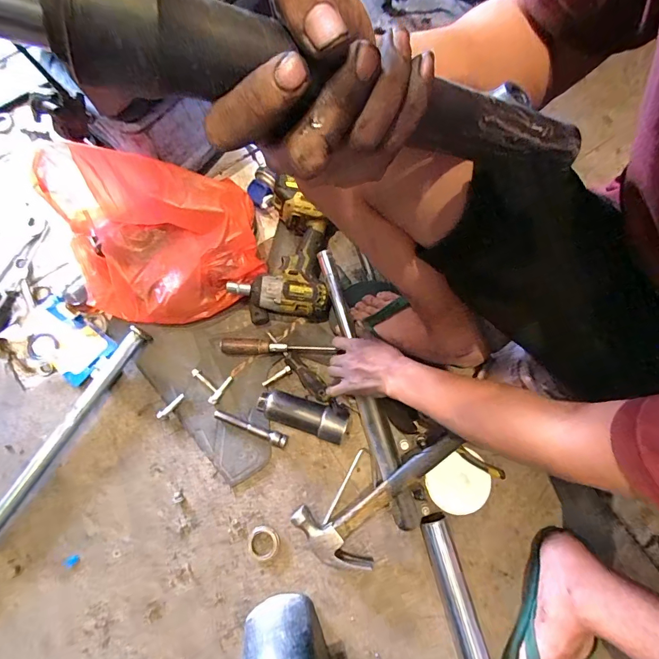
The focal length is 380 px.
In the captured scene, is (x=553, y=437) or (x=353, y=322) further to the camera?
(x=353, y=322)

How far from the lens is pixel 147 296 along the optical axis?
64.4 cm

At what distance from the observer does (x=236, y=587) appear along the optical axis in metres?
0.579

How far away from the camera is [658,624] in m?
0.385

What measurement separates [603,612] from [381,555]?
284mm

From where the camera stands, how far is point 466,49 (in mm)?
279

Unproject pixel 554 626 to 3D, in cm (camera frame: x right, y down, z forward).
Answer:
(29.4, 38.8, 48.5)

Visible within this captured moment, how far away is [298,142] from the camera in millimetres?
170

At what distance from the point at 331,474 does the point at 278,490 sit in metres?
0.089

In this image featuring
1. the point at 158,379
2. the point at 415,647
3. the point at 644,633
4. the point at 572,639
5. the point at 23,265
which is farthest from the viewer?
the point at 23,265

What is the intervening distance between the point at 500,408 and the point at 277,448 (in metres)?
0.390

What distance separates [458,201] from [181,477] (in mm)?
580

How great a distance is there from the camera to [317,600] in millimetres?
575

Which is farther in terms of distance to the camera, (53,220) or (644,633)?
(53,220)

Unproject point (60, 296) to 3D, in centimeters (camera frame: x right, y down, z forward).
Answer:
(-49.3, -5.8, 70.8)

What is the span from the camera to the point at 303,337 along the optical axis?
674 mm

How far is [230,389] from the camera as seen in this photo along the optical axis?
64.9cm

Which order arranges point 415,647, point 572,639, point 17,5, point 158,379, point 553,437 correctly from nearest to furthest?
point 17,5, point 553,437, point 572,639, point 415,647, point 158,379

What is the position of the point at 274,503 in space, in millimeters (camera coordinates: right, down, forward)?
(-88, 281, 608)

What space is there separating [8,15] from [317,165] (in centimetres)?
11.6

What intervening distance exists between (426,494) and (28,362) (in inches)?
27.86

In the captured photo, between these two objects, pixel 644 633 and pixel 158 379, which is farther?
pixel 158 379

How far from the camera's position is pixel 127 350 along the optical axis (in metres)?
0.652
